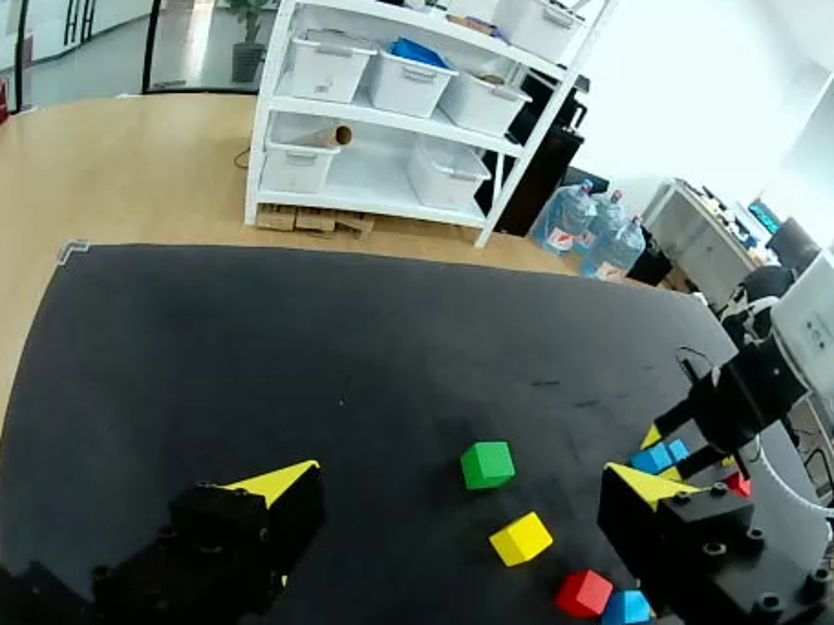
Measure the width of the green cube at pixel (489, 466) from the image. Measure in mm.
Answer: That'd be about 39 mm.
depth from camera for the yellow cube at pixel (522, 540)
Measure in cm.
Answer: The depth is 25 cm.
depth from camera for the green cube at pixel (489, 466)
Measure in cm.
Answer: Close to 28 cm.
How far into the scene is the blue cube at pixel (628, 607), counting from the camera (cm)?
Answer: Maybe 23 cm.
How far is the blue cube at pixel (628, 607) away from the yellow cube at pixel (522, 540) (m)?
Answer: Somewhere around 0.12 m.
